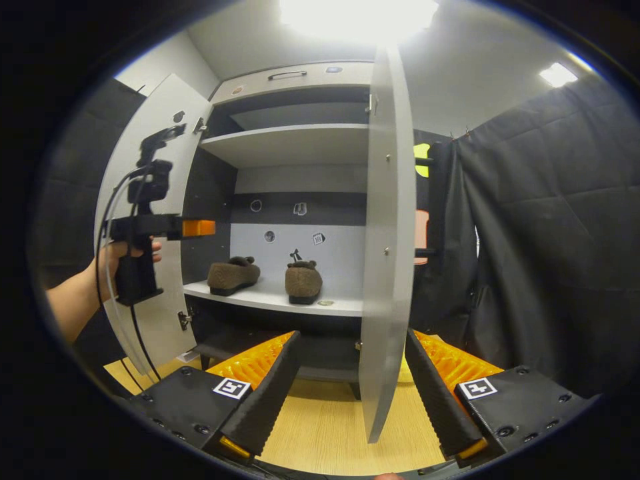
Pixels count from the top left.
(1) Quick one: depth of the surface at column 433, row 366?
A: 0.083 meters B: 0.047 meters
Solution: A
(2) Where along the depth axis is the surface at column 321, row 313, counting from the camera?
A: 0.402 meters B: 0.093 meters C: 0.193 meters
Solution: A
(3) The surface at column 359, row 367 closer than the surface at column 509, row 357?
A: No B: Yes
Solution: B
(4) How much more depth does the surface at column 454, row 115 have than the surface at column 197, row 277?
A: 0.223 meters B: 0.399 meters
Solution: B
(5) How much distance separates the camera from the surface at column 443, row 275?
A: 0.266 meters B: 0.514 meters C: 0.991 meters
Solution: C
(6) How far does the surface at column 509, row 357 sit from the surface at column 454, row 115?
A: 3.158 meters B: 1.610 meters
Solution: B
